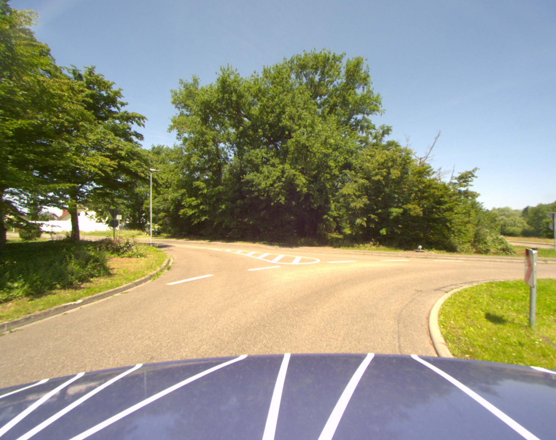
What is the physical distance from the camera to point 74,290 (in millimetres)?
6177

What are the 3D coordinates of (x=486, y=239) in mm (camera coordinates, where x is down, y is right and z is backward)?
(1613, 16896, -19176)

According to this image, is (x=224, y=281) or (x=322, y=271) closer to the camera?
(x=224, y=281)

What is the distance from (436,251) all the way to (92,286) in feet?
63.5

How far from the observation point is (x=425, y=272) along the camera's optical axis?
31.2 feet

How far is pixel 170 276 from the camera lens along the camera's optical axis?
8.83 meters

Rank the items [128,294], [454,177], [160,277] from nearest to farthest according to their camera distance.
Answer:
[128,294] < [160,277] < [454,177]

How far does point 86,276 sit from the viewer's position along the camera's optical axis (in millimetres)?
6181

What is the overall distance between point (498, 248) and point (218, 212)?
25778 mm

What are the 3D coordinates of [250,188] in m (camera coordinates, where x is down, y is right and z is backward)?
(-2.86, -2.46, -23.16)

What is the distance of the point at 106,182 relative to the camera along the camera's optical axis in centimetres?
1909

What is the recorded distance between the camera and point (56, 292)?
5.78 metres

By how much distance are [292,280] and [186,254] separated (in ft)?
31.6

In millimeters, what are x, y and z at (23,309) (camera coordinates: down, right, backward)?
(1753, -4975, -4993)

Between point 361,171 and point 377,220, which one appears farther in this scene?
point 361,171

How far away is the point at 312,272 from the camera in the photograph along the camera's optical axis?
9.34m

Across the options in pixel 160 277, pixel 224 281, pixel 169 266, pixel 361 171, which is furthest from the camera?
pixel 361 171

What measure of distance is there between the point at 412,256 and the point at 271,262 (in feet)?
29.4

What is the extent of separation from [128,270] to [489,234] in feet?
78.7

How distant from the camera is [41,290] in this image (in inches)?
223

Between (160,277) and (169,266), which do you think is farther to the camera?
(169,266)

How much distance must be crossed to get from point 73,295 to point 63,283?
0.47 meters

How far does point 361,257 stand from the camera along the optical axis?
15008mm
